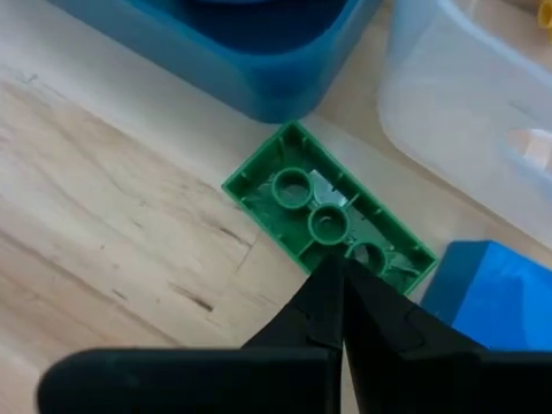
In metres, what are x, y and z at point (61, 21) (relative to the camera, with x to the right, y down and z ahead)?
(-0.085, -0.074, 0.155)

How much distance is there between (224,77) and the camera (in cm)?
9.7

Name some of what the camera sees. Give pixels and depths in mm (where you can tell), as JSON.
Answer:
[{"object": "blue tray", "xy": [248, 58], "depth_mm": 77}, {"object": "blue brick", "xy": [500, 296], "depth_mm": 99}, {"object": "green brick", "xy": [308, 207], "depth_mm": 127}, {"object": "clear tray", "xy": [514, 127]}]

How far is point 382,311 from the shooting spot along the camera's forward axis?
2.78 inches

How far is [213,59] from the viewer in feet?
0.275

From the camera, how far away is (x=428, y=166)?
13.7 centimetres

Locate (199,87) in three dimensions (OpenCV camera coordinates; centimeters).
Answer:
(-2.9, -4.5, 14.5)

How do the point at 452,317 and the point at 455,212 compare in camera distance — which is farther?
the point at 455,212

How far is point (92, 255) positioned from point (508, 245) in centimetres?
15.5

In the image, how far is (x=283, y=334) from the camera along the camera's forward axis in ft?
0.206

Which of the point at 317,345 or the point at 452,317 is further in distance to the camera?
the point at 452,317

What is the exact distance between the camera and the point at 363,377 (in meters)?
0.078

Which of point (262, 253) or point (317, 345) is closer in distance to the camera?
point (317, 345)

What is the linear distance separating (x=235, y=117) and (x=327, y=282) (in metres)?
0.083

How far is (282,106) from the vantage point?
0.114m

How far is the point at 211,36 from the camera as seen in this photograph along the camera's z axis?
14.9cm

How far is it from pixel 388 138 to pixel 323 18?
0.054 meters
